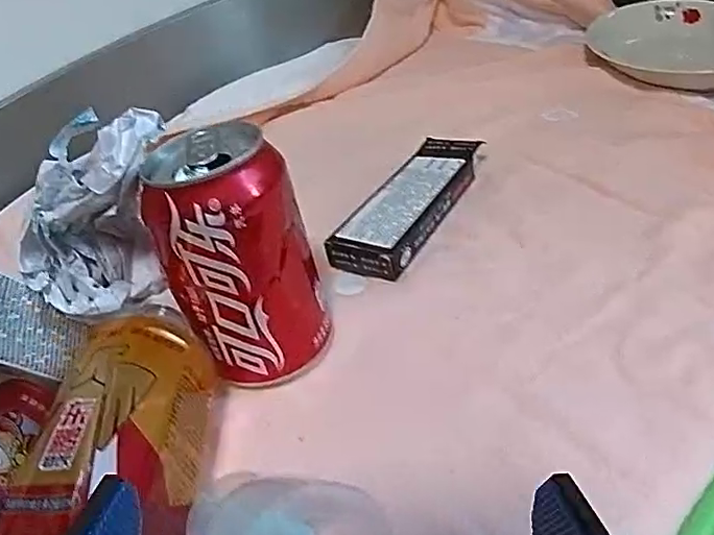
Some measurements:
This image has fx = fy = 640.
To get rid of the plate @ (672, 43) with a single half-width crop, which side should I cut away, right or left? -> right
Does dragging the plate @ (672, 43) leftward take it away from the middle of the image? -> no
